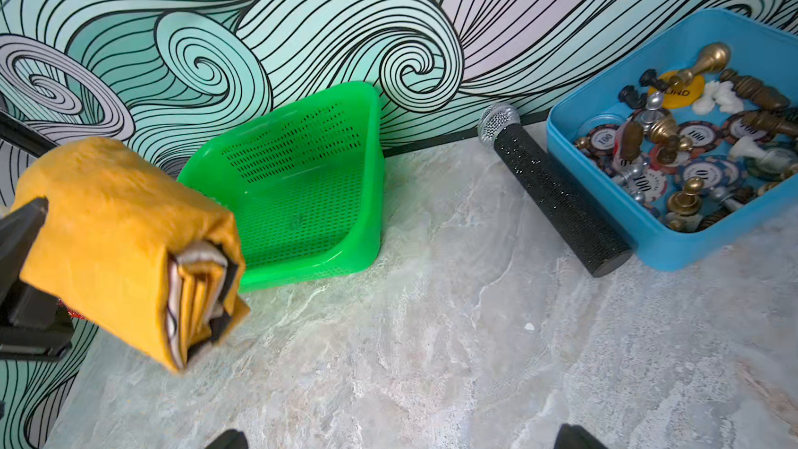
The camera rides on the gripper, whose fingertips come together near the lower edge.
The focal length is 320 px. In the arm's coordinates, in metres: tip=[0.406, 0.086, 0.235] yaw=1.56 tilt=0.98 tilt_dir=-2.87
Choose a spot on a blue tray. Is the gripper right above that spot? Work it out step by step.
Blue tray: at (670, 253)
Going straight down, the gripper lands at: (491, 441)
Error right in the image ≈ 0.163 m
Error up in the image ≈ 0.131 m
Image right, in the arm's axes = (cos(yaw), sin(yaw)) = (cos(1.56), sin(1.56)) = (0.011, 1.000)
Image up, in the arm's axes = (-sin(yaw), cos(yaw)) = (-1.000, 0.011)
Move = error right × image right + error up × image up = 0.163 × (0.011, 1.000) + 0.131 × (-1.000, 0.011) = (-0.129, 0.164) m
Goal = tip + move = (0.406, 0.086) + (-0.129, 0.164) = (0.277, 0.250) m
Distance to move = √((-0.129)² + 0.164²) = 0.209 m
Lined up (within 0.02 m)? 0.209 ≥ 0.02, so no
